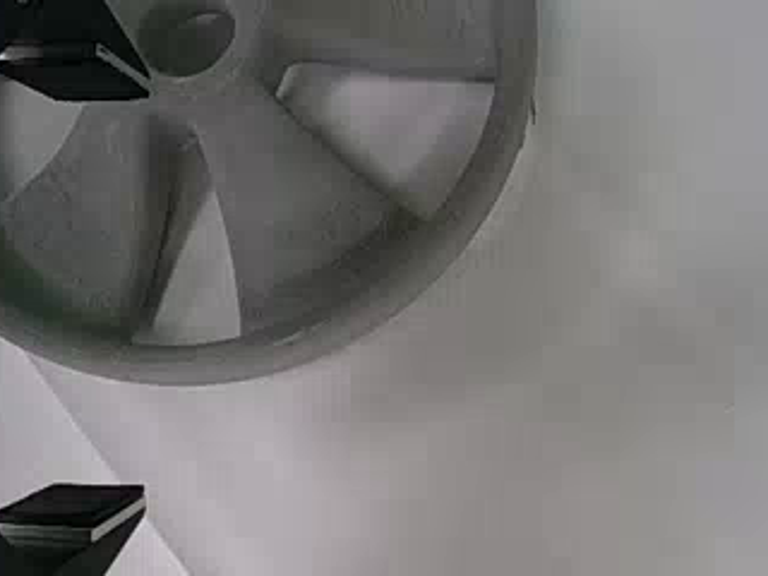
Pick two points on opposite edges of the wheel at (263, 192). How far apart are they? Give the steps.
True size ~ 21.1 cm
Endpoints: (20, 192), (500, 192)
Apparent size = 500 - 20 = 480 px
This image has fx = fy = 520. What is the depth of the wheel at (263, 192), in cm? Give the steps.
Distance = focal length * true size / apparent size = 520 * 21.1 / 480 = 22.9 cm
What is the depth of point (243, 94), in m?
0.217
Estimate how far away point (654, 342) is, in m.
0.221
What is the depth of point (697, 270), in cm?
22.5
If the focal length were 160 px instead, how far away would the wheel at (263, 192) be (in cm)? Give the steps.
Distance = focal length * true size / apparent size = 160 * 21.1 / 480 = 7.0 cm
